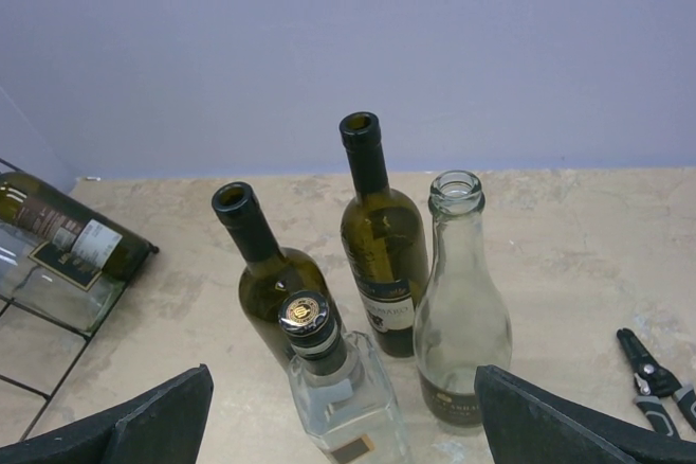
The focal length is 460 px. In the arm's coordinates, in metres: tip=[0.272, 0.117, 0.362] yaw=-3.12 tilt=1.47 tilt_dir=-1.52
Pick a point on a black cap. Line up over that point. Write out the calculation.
Black cap: at (308, 320)
Where the gripper would land: below the image
Error right in the image ~ -0.034 m
Error up in the image ~ 0.071 m
Image right, in the arm's axes = (cos(yaw), sin(yaw)) = (cos(-3.12), sin(-3.12)) = (-1.000, -0.022)
Image up, in the arm's axes = (-sin(yaw), cos(yaw)) = (0.022, -1.000)
Move = error right * image right + error up * image up = -0.034 * (-1.000, -0.022) + 0.071 * (0.022, -1.000) = (0.036, -0.070) m
New position = tip + move = (0.272, 0.117) + (0.036, -0.070) = (0.308, 0.047) m
Length of the move = sqrt(0.036**2 + (-0.070)**2) = 0.079 m
Already lined up (within 0.02 m)? 0.079 >= 0.02, so no
